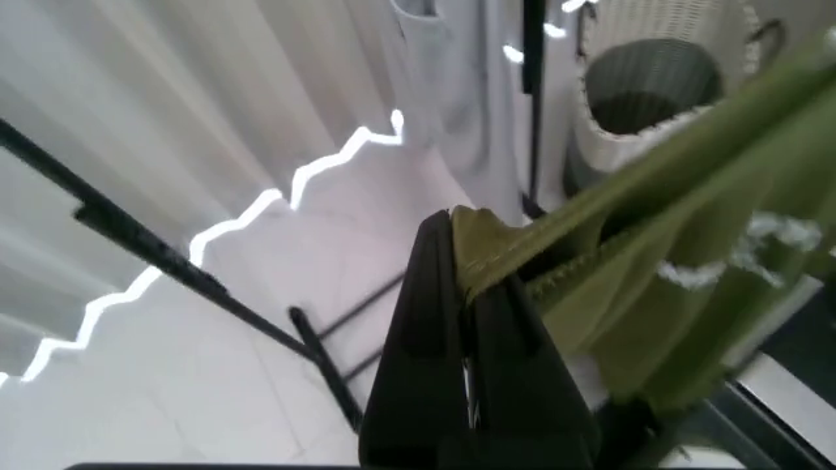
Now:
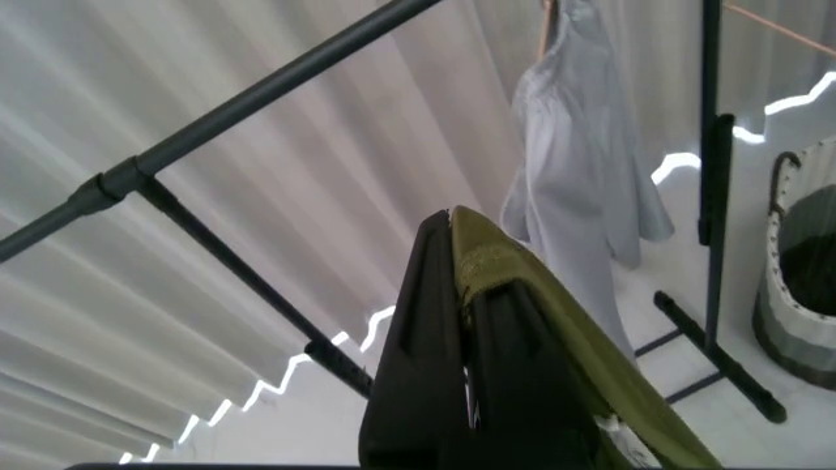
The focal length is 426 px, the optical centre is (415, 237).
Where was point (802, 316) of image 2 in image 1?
[604, 140]
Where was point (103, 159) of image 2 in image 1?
out of view
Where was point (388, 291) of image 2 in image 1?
[210, 204]
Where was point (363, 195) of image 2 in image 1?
[156, 74]
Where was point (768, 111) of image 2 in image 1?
[563, 6]
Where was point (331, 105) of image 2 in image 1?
out of view
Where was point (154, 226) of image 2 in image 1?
out of view
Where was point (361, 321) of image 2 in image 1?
[180, 244]
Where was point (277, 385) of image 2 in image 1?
[73, 338]
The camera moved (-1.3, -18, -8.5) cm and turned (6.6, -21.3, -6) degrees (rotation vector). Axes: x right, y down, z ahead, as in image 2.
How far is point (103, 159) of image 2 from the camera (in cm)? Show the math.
In image 1: out of view, so can't triangulate
Depth ≈ 102.1 cm
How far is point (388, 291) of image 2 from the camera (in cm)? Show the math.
In image 1: (210, 204)
Lens distortion: small
Corrected for the turn = (210, 204) rotated by (-6.6, 21.3, 6) degrees = (384, 243)
Shift in y = 243 - 291 = -48 px
Pixels from centre = 243 - 237 = 6 px
Depth = (focal length × move down - pixels from centre × move ahead) / shift = (426 × (-18) - 6 × (-8.5)) / (-48) = (-7668 - (-51)) / (-48) = -7617 / (-48) = 158.7 cm
